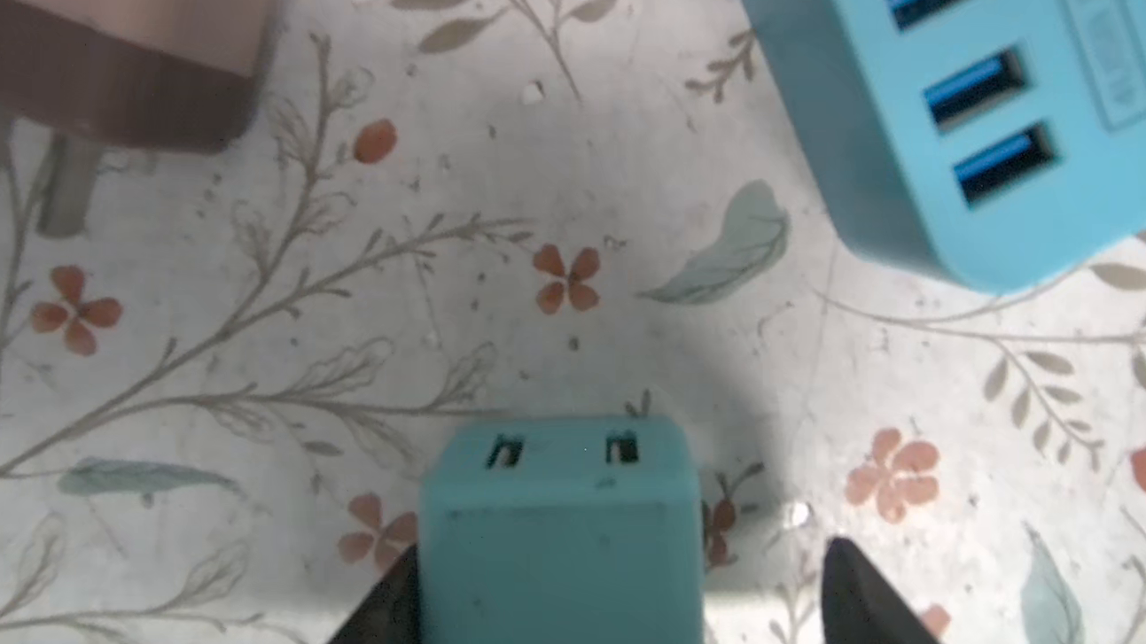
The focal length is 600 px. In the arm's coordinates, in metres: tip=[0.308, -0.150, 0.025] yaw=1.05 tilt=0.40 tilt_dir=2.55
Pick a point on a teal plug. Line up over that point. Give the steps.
Teal plug: at (558, 586)
Spot straight below the gripper: (623, 580)
Offset right in the picture ~ -0.009 m
Offset up in the picture ~ 0.009 m
Picture right, in the arm's axes = (cos(yaw), sin(yaw)) = (cos(1.05), sin(1.05)) = (0.498, 0.867)
Picture up, in the arm's axes = (-sin(yaw), cos(yaw)) = (-0.867, 0.498)
Move = offset right * picture right + offset up * picture up = -0.009 * (0.498, 0.867) + 0.009 * (-0.867, 0.498) = (-0.012, -0.003) m
Target = tip + move = (0.308, -0.150) + (-0.012, -0.003) = (0.296, -0.153) m
Distance to move = sqrt((-0.012)**2 + (-0.003)**2) = 0.012 m
Lined up before the move (within 0.02 m)? 0.012 < 0.02, so yes
